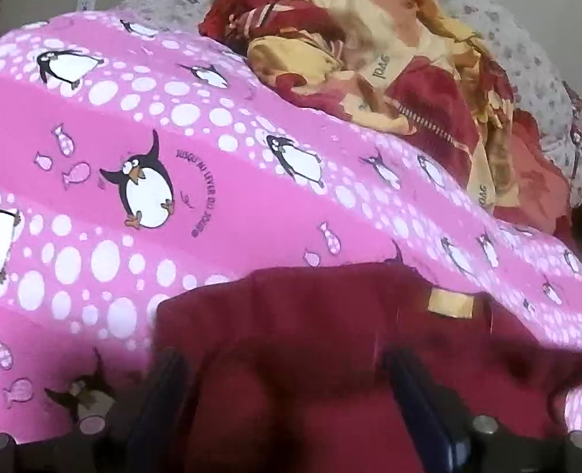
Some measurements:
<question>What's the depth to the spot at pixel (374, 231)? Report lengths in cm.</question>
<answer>27.2 centimetres</answer>
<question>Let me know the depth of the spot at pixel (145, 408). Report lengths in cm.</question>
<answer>7.7 centimetres</answer>
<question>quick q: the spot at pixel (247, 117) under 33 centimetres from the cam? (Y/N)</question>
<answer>Y</answer>
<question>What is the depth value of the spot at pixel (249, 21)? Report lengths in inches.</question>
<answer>18.6 inches</answer>
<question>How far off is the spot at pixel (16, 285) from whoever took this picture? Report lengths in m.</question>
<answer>0.168 metres</answer>
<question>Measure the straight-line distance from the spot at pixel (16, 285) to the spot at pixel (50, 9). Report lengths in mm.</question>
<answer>1454 millimetres</answer>
